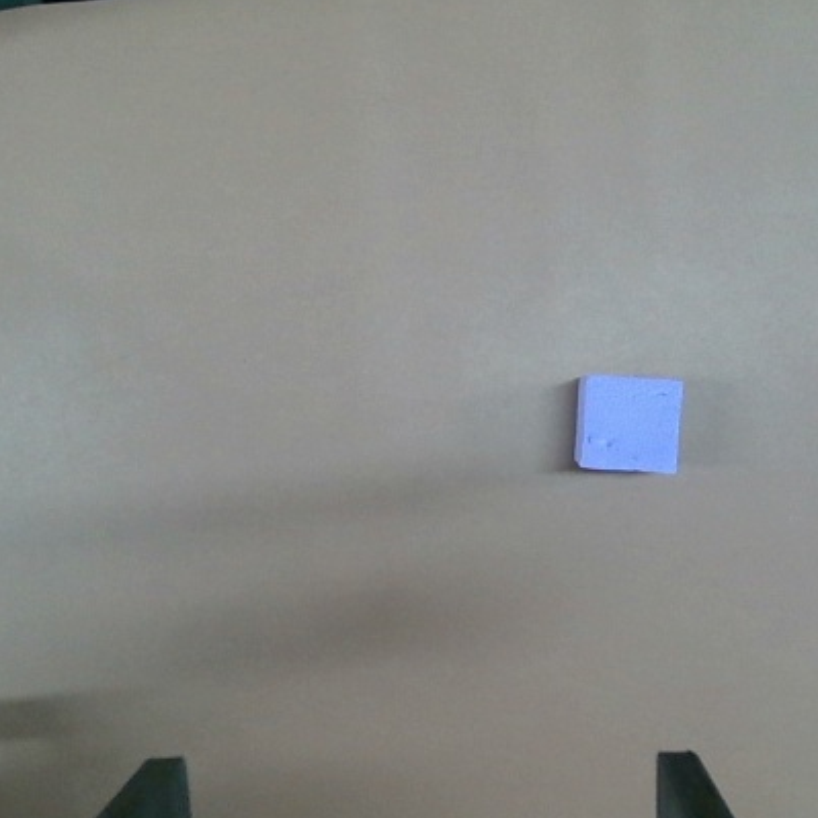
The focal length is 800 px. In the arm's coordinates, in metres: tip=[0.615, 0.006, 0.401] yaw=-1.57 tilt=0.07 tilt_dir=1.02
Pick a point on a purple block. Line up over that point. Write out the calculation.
Purple block: at (630, 415)
Going straight down, the gripper lands at: (494, 514)
Gap right in the image ~ 0.087 m
Gap up in the image ~ 0.070 m
Image right, in the arm's axes = (cos(yaw), sin(yaw)) = (cos(-1.57), sin(-1.57)) = (0.001, -1.000)
Image up, in the arm's axes = (-sin(yaw), cos(yaw)) = (1.000, 0.001)
Move = gap right * image right + gap up * image up = 0.087 * (0.001, -1.000) + 0.070 * (1.000, 0.001) = (0.070, -0.087) m
Goal = tip + move = (0.615, 0.006) + (0.070, -0.087) = (0.685, -0.081) m
Length of the move = sqrt(0.070**2 + (-0.087)**2) = 0.112 m
Lined up before moving (within 0.02 m)? 0.112 >= 0.02, so no
